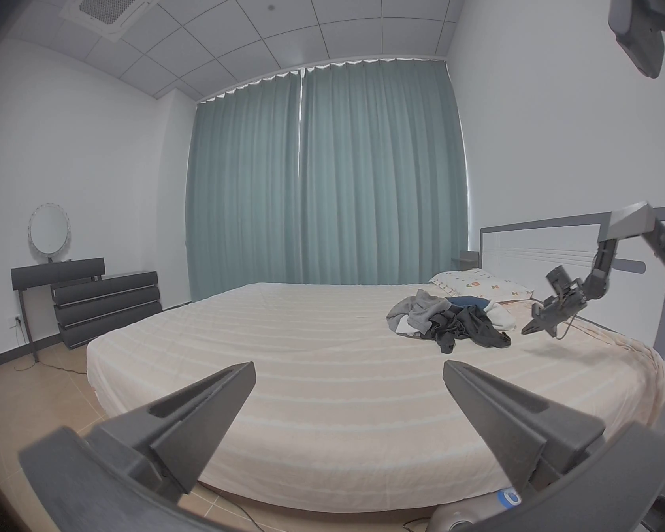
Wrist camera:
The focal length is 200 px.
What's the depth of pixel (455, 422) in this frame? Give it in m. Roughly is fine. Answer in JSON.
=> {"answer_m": 0.3}
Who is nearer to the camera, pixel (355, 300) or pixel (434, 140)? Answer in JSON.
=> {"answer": "pixel (355, 300)"}
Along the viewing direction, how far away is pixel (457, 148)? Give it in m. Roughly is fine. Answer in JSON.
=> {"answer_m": 1.6}
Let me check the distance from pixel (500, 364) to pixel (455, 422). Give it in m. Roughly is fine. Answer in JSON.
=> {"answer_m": 0.3}
